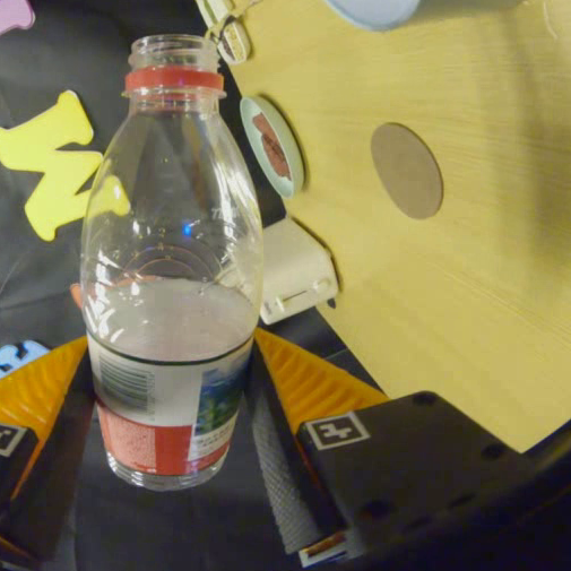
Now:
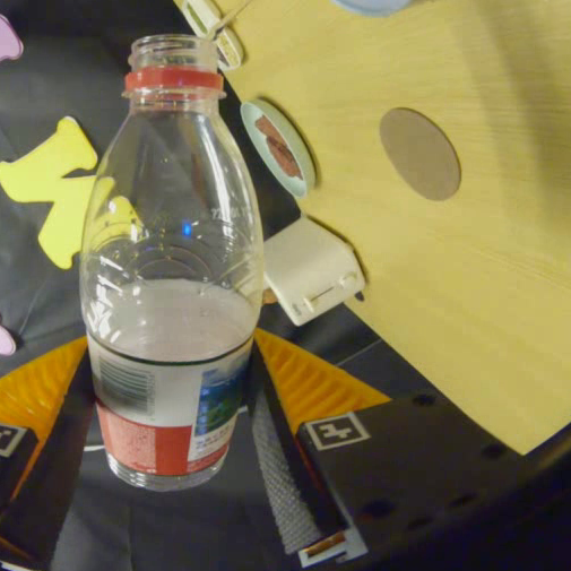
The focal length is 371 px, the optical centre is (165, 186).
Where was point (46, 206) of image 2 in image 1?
[37, 176]
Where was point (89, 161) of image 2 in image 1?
[85, 136]
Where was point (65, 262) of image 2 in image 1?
[48, 235]
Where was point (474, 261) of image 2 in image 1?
[443, 283]
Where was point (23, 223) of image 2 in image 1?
[12, 190]
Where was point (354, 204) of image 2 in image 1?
[337, 211]
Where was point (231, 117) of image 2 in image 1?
[230, 115]
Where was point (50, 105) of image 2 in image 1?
[53, 77]
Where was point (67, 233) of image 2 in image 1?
[54, 205]
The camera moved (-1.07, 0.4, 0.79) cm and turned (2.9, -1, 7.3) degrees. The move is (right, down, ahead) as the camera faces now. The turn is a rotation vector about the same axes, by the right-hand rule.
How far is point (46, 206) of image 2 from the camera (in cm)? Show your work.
In image 1: (37, 176)
Lens distortion: small
With the camera's turn undone = (37, 176) rotated by (-2.9, 1, -7.3) degrees = (45, 211)
Disparity in y = 211 - 206 = 5 px, too small to triangulate
Depth ≈ 94.1 cm
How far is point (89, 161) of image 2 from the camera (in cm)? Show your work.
In image 1: (85, 136)
Lens distortion: too large to triangulate
Depth ≈ 88.7 cm
